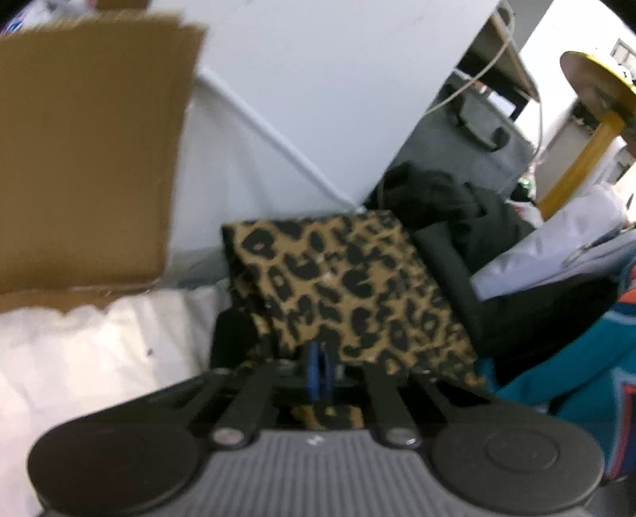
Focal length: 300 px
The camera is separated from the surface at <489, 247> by 33.2 centimeters.
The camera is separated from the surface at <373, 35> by 13.9 centimeters.
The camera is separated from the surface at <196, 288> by 23.7 centimeters.
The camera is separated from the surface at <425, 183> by 29.1 centimeters.
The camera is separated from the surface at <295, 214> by 24.9 centimeters.
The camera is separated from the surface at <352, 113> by 19.0 centimeters.
